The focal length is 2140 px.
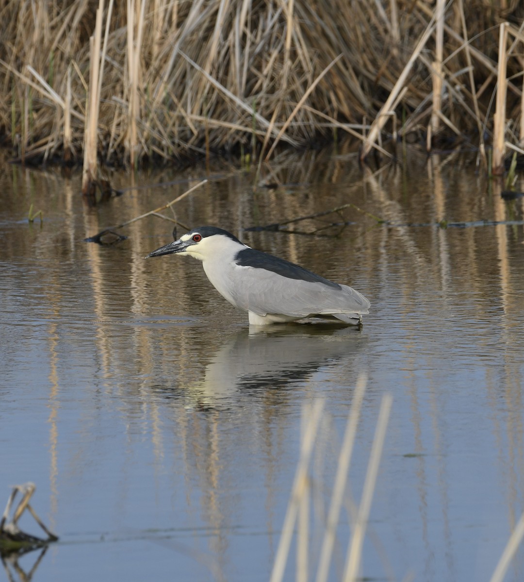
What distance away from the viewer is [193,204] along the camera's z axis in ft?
59.5

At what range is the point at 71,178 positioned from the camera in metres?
22.6

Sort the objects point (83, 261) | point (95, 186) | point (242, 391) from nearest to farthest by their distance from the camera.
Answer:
point (242, 391)
point (83, 261)
point (95, 186)

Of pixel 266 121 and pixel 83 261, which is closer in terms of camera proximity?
pixel 83 261

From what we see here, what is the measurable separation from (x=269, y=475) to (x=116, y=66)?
52.9 ft

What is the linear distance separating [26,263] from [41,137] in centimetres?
1234

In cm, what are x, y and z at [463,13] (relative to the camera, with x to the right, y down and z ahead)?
(236, -326, 2506)

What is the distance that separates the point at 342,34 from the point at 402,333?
1668 centimetres

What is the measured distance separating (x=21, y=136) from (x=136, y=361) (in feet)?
57.0

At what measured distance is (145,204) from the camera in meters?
18.2

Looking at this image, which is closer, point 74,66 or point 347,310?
point 347,310

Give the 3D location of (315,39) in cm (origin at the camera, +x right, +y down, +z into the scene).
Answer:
(63, -295, 2505)

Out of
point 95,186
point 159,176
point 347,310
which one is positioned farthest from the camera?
point 159,176

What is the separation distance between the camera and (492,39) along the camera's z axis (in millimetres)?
26578

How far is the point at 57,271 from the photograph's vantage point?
13.2m

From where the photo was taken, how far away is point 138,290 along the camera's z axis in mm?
12125

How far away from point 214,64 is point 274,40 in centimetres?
104

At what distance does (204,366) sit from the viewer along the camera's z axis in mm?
9141

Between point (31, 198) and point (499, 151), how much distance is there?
4274 mm

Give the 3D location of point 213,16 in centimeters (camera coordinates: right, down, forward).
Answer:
(-56, -313, 2436)

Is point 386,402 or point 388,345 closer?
point 386,402

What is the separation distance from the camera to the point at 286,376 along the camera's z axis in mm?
8742

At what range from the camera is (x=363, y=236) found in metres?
15.1
